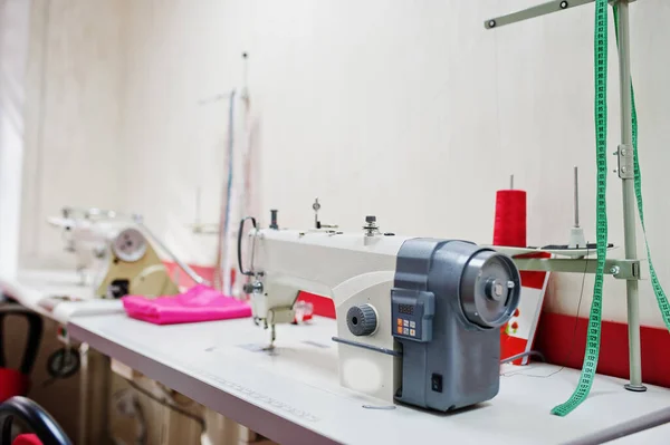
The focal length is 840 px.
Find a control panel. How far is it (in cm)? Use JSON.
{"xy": [412, 315], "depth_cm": 134.7}
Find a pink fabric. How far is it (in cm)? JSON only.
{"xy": [185, 307], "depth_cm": 218.0}
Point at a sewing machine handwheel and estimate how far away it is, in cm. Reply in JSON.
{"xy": [489, 289], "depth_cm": 131.4}
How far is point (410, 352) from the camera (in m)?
1.37
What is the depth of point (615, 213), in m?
1.62
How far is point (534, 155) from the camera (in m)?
1.77
